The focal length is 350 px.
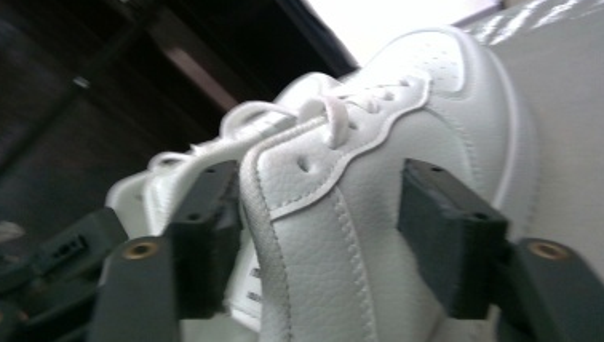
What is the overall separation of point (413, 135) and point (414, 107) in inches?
0.56

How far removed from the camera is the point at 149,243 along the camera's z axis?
69 mm

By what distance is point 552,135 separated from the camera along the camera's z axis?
16.3 cm

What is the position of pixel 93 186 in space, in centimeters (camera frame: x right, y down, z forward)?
(-69.9, 5.1, 113.2)

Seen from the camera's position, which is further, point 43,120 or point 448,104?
point 43,120

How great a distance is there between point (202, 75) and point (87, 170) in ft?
1.921

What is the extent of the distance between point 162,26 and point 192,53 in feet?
0.492

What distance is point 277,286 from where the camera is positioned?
0.083 metres

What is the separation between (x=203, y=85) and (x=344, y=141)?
1443 mm

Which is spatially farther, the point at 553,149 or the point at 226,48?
the point at 226,48

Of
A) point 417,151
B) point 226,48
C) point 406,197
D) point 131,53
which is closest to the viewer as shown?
point 406,197

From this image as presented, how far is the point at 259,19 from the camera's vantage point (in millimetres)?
1464

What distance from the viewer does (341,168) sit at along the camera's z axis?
0.351 ft

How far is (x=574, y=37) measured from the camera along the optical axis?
186 millimetres

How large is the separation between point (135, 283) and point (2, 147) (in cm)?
124.7

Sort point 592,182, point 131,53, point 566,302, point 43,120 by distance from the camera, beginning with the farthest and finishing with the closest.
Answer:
point 131,53 → point 43,120 → point 592,182 → point 566,302

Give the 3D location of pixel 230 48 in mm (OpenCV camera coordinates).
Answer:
(-305, -523, 1466)

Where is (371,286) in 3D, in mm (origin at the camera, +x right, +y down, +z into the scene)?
(18, 30, 90)

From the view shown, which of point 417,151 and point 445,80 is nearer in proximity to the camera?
point 417,151

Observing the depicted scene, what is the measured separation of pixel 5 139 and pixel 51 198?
0.212 m

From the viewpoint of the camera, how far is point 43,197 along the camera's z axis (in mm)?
1038

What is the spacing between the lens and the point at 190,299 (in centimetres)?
7.5

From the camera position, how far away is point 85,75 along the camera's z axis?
1.117 meters
